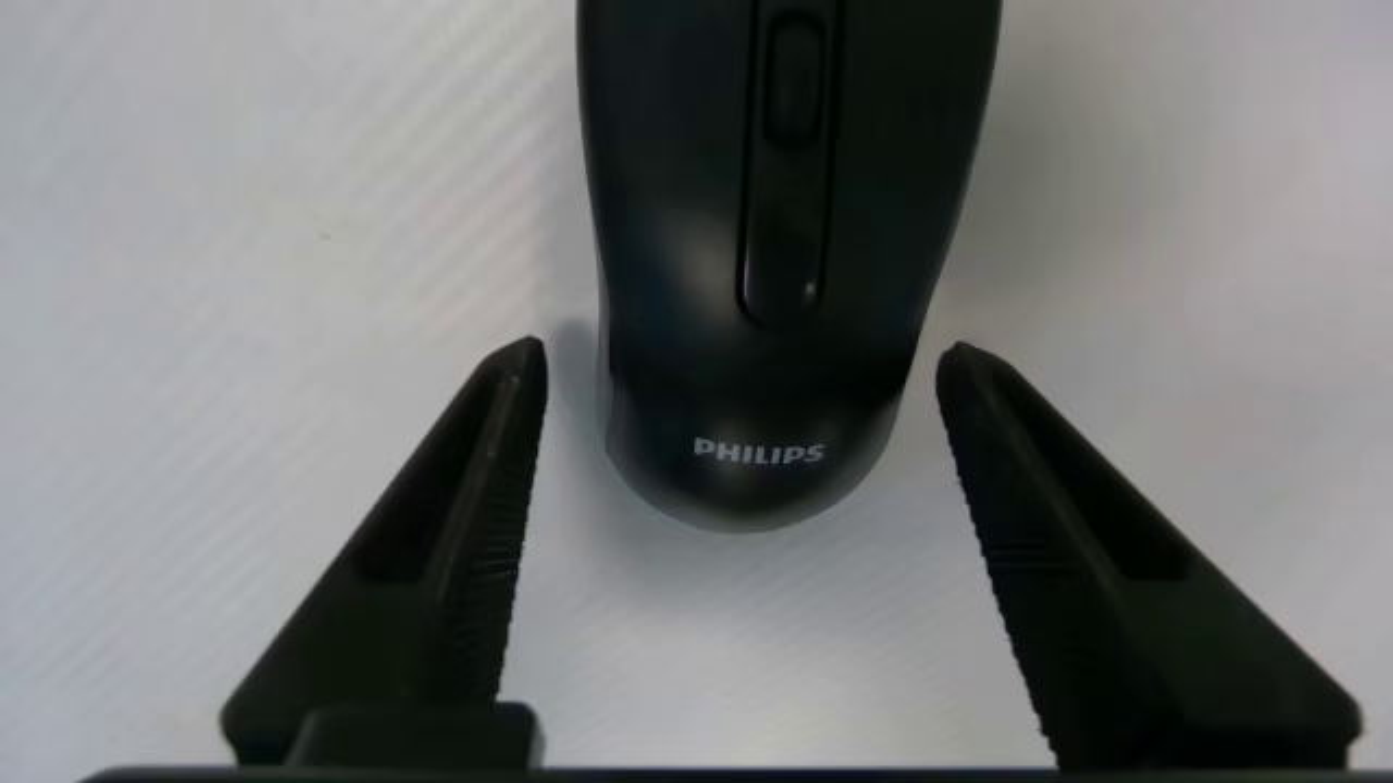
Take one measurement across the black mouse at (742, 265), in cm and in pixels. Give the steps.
Real size ≈ 4.9 cm
Edge pixels: (601, 265), (939, 265)
Apparent size = 939 − 601 = 338 px
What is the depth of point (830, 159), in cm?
9.2
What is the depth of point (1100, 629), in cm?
7.5
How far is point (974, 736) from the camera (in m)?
0.19
